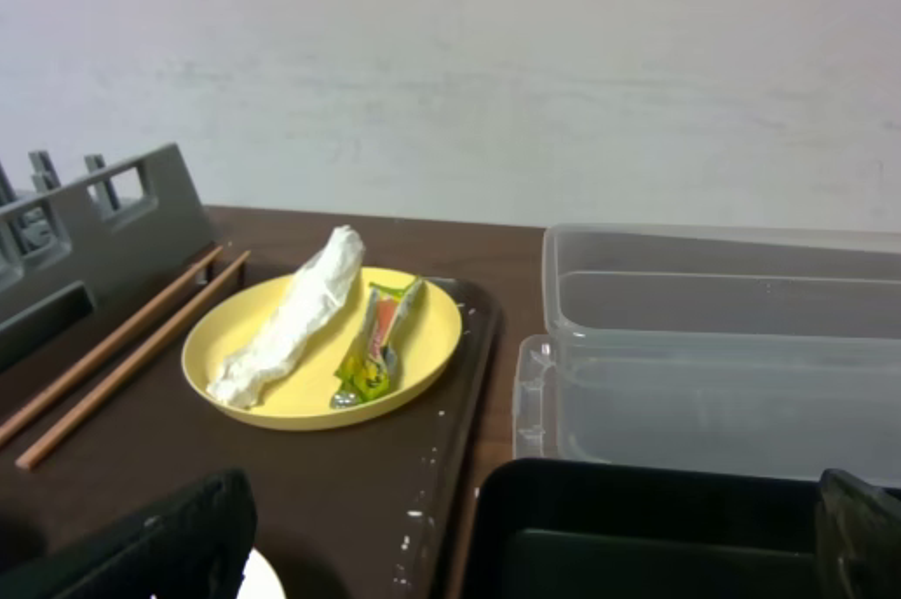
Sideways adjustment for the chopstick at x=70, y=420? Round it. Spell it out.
Eleven inches left

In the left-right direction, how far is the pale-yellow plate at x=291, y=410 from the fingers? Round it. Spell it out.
Six inches left

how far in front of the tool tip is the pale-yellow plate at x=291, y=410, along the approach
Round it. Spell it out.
Nine inches

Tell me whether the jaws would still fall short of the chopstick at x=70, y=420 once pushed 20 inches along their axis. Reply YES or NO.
NO

